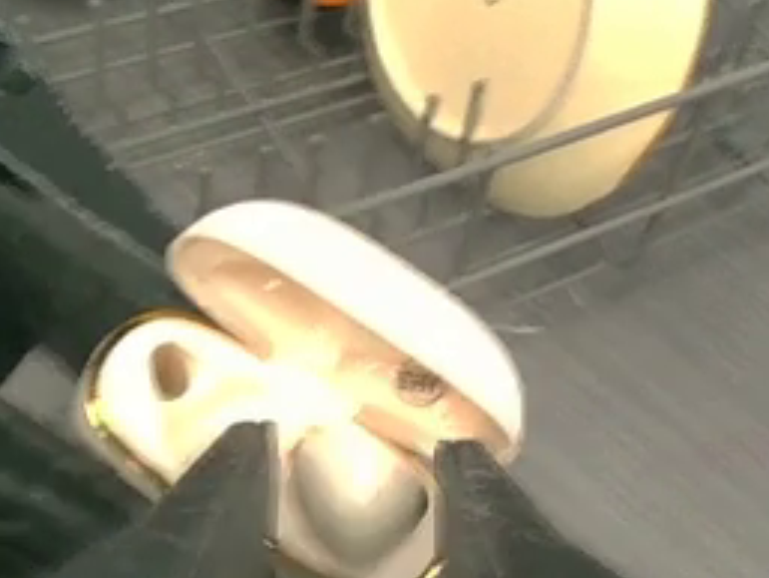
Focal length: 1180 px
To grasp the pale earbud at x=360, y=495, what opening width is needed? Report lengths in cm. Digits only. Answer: 1.9
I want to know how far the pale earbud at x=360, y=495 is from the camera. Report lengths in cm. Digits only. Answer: 15.2
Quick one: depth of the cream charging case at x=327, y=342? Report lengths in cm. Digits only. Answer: 15.8
